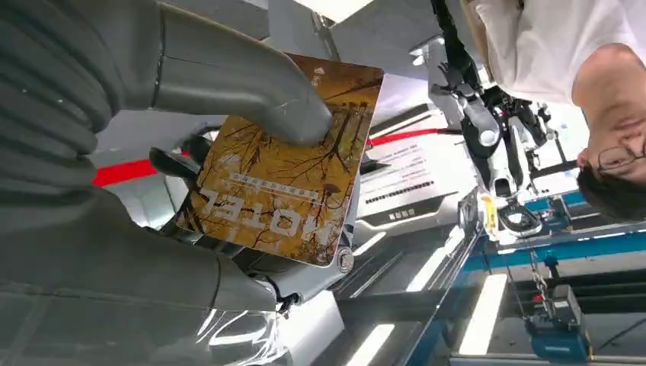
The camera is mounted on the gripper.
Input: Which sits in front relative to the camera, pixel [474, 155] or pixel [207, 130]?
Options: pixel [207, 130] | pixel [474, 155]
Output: pixel [474, 155]
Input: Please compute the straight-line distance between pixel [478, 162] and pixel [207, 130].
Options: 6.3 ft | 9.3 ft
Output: 9.3 ft
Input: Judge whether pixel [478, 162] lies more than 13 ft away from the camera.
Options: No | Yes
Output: No
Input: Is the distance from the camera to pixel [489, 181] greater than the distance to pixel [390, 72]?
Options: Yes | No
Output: No
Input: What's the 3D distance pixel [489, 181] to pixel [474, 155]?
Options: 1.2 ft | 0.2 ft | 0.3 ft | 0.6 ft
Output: 0.6 ft
